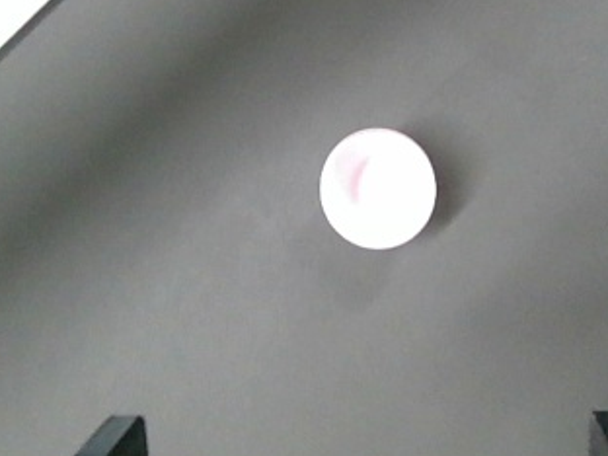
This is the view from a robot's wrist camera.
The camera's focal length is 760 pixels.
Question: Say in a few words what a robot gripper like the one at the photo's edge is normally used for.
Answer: Grasping and holding objects

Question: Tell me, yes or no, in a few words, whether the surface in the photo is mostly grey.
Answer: Yes, it's mostly grey

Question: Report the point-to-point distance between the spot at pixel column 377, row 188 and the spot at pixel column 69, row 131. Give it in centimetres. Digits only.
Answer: 25.0

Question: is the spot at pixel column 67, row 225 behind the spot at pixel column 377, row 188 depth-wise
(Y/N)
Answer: Y

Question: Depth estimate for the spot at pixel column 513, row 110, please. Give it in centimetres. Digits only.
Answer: 55.6

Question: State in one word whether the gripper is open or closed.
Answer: Open

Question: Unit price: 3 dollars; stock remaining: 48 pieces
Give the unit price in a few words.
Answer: 3 dollars

